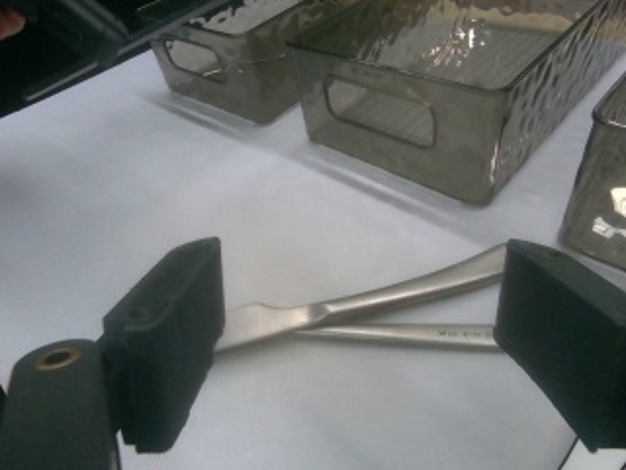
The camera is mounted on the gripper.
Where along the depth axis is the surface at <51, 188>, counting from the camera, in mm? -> The surface at <51, 188> has a depth from the camera of 348 mm.
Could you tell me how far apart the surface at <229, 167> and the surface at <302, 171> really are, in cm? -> Going straight from the surface at <229, 167> to the surface at <302, 171> covers 6 cm.
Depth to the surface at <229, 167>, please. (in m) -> Along the camera's viewing axis, the surface at <229, 167> is 0.33 m out.
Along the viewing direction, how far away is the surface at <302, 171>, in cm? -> In this image, the depth of the surface at <302, 171> is roughly 31 cm.
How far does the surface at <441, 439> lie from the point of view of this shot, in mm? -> Looking through the camera, the surface at <441, 439> is about 169 mm away.
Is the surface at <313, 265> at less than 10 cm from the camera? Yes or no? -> No.
